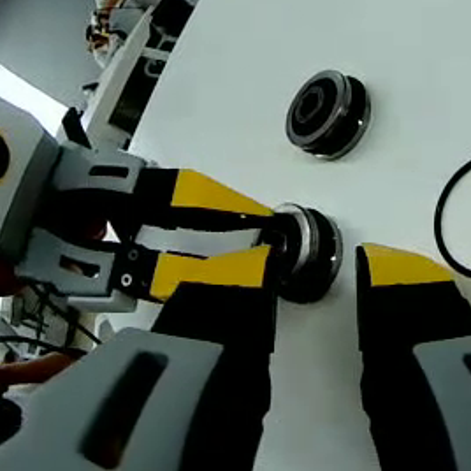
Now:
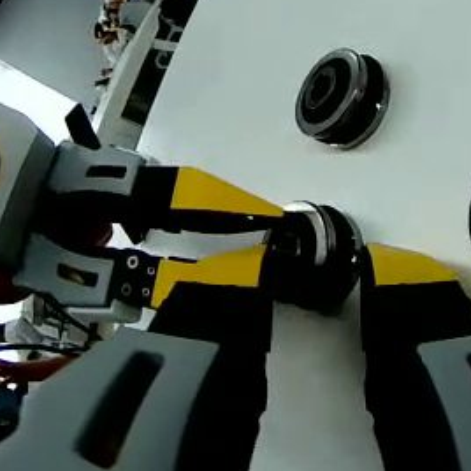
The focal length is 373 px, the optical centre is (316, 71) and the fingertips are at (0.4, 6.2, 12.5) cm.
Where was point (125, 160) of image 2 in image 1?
[127, 162]
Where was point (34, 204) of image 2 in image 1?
[37, 199]
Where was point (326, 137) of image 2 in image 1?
[312, 148]
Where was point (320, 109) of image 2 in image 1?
[309, 123]
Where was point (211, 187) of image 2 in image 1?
[209, 188]
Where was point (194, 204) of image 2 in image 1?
[192, 203]
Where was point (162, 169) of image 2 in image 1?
[162, 171]
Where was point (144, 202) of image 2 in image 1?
[145, 200]
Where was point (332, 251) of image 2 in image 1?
[314, 249]
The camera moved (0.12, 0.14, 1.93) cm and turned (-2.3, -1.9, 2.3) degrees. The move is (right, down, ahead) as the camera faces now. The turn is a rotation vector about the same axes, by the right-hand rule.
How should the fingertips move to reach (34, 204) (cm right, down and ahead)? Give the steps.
In image 1: (37, 199)
Lens distortion: too large to triangulate
Depth by eye ~ 13.6 cm
Right of the camera ~ -13.9 cm
Down from the camera ~ 6.5 cm
Offset = (right, down, depth) - fingertips = (-13.9, 6.5, 13.6) - (0.4, 6.2, 12.5) = (-14.3, 0.3, 1.1) cm
Would closing now pinch that exact spot? no
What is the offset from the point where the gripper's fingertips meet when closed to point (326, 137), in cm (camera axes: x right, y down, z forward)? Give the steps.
In image 1: (312, 148)
Lens distortion: small
Corrected for the turn = (312, 148) rotated by (2.3, 1.9, -2.3) degrees = (327, 132)
Disparity in y = 132 - 137 = -5 px, too small to triangulate
Depth by eye ~ 15.4 cm
Right of the camera = (x - centre x) * depth / focal length = (326 - 316) * 15.4 / 373 = 0.4 cm
Down from the camera = (y - centre y) * depth / focal length = (137 - 71) * 15.4 / 373 = 2.7 cm
Offset = (right, down, depth) - fingertips = (0.4, 2.7, 15.4) - (0.4, 6.2, 12.5) = (0.0, -3.5, 2.9) cm
Would closing now pinch that exact spot? no
